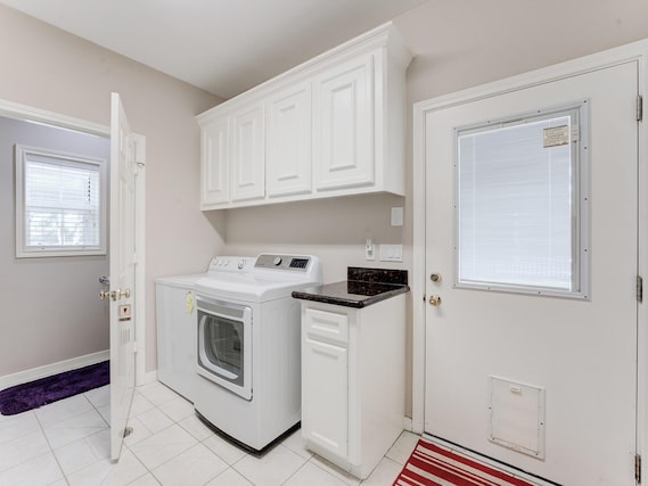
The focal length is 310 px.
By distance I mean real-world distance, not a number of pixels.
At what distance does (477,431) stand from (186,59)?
10.6ft

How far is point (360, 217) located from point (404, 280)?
0.52m

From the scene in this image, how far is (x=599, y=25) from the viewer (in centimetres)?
148

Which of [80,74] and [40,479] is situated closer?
[40,479]

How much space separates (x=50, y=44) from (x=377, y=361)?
286cm

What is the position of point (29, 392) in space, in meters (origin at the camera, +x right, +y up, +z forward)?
(-2.31, -1.17, 2.34)

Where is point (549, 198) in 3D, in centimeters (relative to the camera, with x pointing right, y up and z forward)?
(109, 21, 157)

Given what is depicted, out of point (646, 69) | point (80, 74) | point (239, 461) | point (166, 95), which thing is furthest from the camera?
point (166, 95)

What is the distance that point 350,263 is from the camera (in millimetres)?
2218

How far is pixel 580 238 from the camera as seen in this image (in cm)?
149

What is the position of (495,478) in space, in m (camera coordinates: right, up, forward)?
(0.86, -1.19, 1.62)

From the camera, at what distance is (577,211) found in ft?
4.91

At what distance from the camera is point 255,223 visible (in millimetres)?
2832

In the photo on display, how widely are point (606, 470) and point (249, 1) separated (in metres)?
3.03

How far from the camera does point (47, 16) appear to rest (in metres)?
1.91

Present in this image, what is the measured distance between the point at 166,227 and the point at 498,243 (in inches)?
97.3

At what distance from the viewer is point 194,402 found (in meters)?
2.16

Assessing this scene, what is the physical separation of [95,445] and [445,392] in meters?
2.07

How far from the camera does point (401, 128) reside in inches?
75.8

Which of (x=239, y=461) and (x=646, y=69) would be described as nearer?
(x=646, y=69)

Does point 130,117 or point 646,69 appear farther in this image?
point 130,117

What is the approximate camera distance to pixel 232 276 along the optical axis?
2651mm

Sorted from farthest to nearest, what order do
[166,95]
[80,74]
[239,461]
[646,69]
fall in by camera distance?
[166,95] → [80,74] → [239,461] → [646,69]
